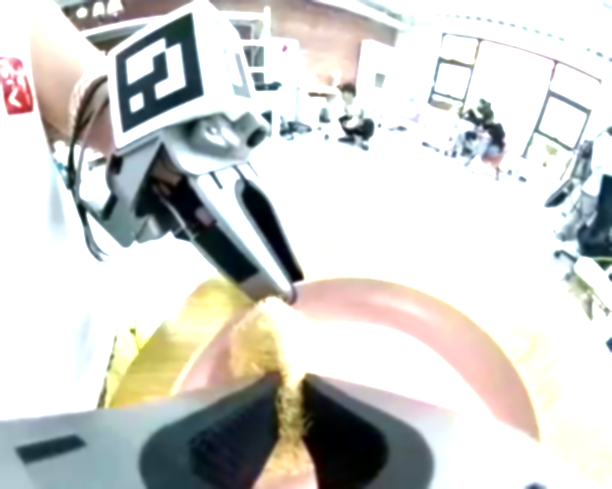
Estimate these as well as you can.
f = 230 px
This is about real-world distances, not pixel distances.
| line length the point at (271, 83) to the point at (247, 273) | 91 inches |
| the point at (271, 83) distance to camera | 73 inches |
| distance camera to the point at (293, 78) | 141 inches |
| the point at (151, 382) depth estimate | 5 inches |
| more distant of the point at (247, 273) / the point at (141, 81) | the point at (247, 273) |
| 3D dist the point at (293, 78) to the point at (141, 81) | 178 inches |
